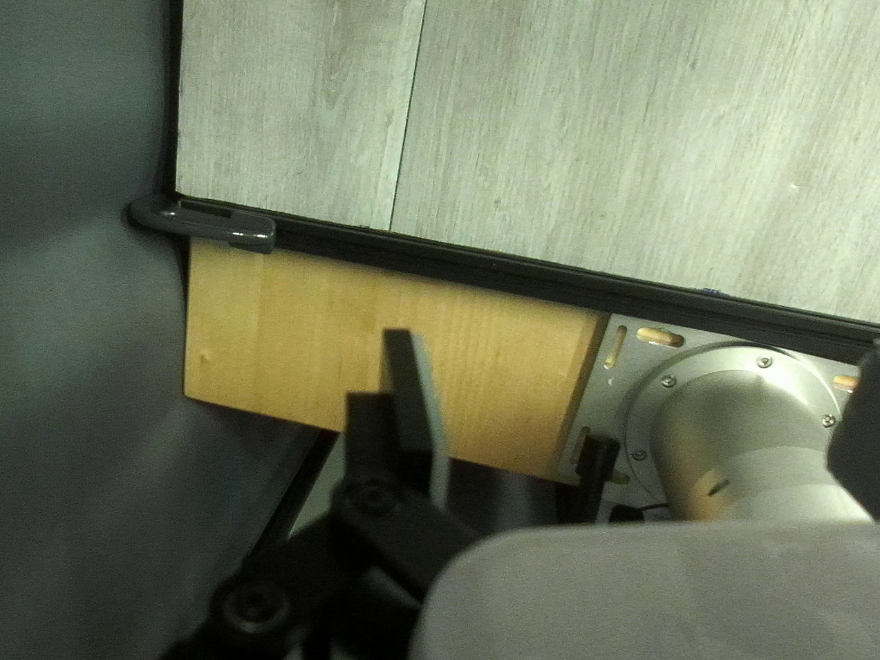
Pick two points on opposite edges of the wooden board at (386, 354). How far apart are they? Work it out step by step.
True size ≈ 28.9 cm
Endpoints: (188, 311), (577, 397)
Apparent size = sqrt((577 - 188)^2 + (397 - 311)^2) = 398 px
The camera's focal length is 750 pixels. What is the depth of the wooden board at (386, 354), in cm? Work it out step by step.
Depth = focal length * true size / apparent size = 750 * 28.9 / 398 = 54.5 cm
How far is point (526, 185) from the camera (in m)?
0.472
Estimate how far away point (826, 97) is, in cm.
41.4
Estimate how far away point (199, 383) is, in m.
0.588
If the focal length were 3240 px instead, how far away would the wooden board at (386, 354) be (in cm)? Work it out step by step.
Depth = focal length * true size / apparent size = 3240 * 28.9 / 398 = 235.3 cm
